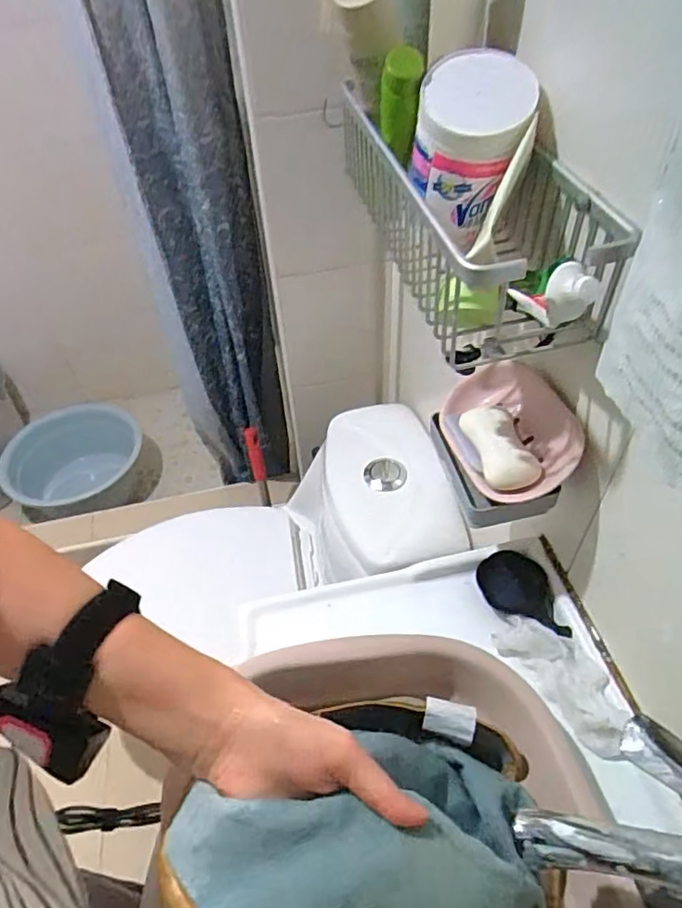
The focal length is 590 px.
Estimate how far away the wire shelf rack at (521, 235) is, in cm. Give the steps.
Opposite edges: (343, 135), (639, 241)
Physical size ≈ 27.1 cm
Size in the image = √((639 − 343)² + (241 − 135)²) = 314 px
Depth = focal length × physical size / size in the image = 590 × 27.1 / 314 = 50.9 cm
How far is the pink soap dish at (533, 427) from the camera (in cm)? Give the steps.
Opposite edges: (465, 377), (557, 488)
Physical size ≈ 12.9 cm
Size in the image = √((557 − 465)² + (488 − 377)²) = 144 px
Depth = focal length × physical size / size in the image = 590 × 12.9 / 144 = 52.9 cm
